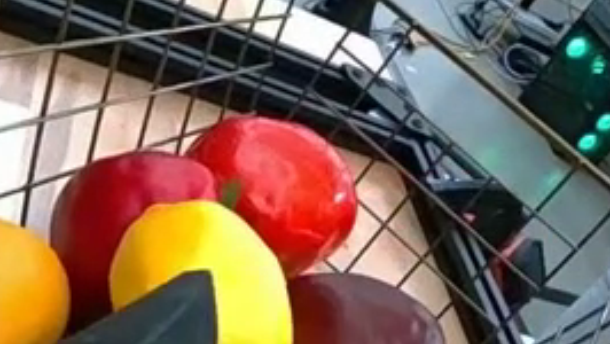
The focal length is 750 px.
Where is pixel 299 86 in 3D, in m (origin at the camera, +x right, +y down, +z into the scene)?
(-0.003, -0.060, 0.528)

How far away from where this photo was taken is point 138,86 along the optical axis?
0.442 m

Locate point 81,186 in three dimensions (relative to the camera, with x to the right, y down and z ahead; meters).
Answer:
(-0.079, 0.005, 0.271)

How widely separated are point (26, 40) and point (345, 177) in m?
0.199

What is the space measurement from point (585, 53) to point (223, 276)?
3.547m

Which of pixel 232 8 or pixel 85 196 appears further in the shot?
pixel 232 8

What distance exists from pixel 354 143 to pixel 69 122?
185 mm

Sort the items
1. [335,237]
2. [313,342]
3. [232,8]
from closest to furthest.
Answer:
[313,342], [335,237], [232,8]

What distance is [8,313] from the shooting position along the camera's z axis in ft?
0.710

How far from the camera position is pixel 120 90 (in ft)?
1.409

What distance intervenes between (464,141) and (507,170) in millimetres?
214

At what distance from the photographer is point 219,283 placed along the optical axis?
0.219 metres

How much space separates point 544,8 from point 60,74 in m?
4.349

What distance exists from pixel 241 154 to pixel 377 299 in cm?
8.8

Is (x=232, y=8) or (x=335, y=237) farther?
(x=232, y=8)

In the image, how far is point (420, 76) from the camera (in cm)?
328.1

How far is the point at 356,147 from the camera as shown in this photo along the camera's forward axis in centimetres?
49.5

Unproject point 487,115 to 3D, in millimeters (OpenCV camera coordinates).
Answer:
(817, -251, 3321)

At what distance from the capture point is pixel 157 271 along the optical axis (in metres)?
0.219

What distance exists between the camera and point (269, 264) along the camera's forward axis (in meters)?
0.233

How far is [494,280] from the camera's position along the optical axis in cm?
42.7

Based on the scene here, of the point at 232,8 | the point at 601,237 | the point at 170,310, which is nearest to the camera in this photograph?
the point at 170,310
